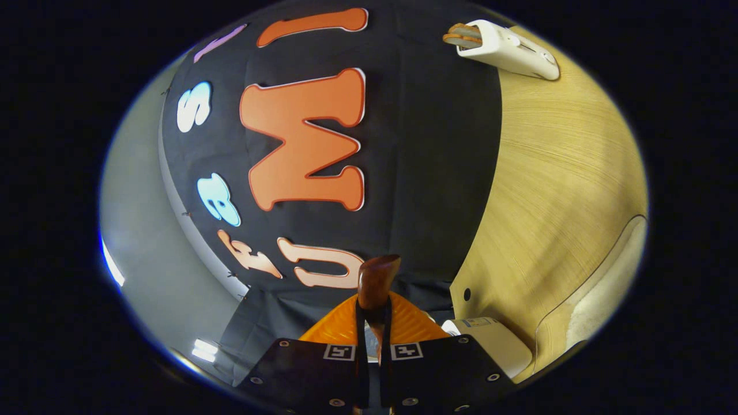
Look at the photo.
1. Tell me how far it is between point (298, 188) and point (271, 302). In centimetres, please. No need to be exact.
Somewhere around 94 cm.
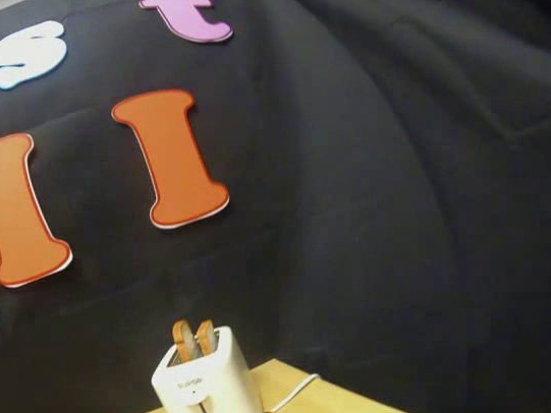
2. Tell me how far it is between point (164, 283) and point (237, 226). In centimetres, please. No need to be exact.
Somewhere around 21 cm.
